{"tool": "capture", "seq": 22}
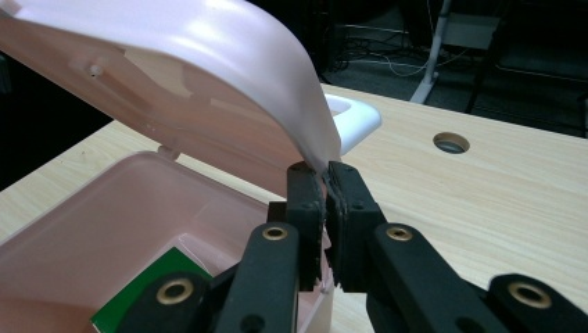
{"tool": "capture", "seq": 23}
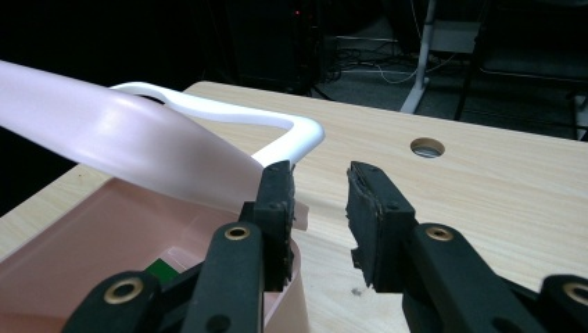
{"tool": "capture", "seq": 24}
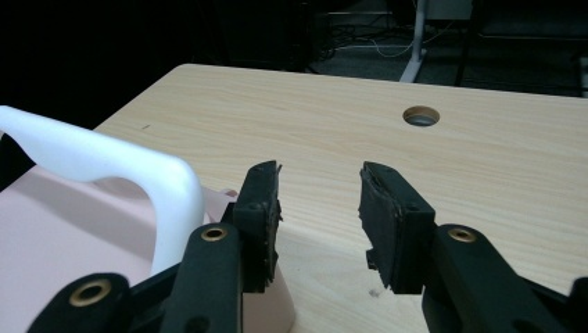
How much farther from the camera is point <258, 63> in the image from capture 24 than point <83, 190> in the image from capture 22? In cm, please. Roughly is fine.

146

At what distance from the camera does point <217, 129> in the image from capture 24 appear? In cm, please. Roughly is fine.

49

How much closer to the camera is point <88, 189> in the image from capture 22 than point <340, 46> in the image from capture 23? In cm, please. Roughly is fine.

205

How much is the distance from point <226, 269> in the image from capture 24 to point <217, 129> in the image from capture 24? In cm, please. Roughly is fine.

45

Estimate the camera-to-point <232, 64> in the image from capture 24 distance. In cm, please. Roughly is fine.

174

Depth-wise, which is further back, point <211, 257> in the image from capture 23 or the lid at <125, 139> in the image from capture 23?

lid at <125, 139> in the image from capture 23

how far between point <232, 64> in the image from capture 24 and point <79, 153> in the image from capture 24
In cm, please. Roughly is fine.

172

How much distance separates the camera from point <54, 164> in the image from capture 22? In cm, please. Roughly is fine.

48

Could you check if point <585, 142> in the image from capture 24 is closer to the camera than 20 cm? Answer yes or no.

no

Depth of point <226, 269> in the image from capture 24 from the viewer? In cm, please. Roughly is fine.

6

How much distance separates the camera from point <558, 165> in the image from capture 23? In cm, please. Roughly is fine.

40

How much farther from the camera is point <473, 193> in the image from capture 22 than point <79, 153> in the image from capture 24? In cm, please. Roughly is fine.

22

